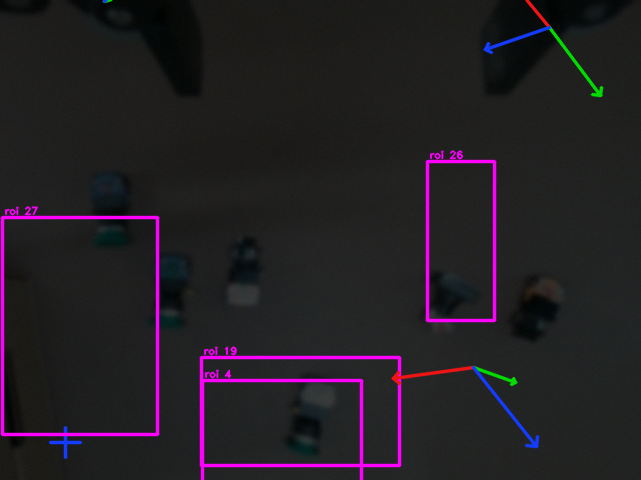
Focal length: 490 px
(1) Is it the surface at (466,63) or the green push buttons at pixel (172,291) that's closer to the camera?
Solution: green push buttons at pixel (172,291)
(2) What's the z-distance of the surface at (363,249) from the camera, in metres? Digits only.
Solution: 0.571
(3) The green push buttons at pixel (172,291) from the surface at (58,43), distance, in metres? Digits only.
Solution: 0.329
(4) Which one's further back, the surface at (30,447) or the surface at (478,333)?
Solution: surface at (478,333)
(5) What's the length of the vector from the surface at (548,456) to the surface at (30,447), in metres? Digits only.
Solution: 0.557
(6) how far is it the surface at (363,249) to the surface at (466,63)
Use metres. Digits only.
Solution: 0.278
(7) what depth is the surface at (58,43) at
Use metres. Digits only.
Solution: 0.569
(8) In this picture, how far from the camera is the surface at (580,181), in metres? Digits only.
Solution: 0.617
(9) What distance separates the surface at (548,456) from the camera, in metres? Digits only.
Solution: 0.557
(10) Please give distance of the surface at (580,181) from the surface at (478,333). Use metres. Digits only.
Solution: 0.238
